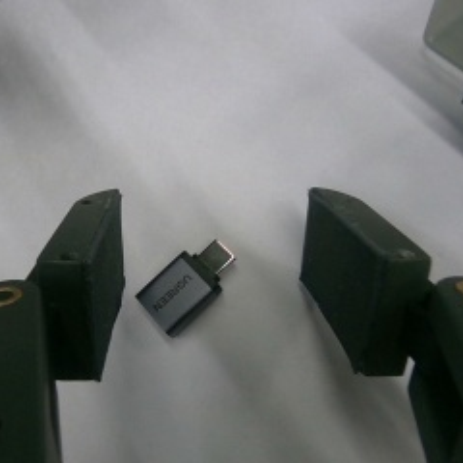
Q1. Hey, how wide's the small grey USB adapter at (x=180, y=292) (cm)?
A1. 1.4

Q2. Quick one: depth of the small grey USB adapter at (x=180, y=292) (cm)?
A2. 10.6

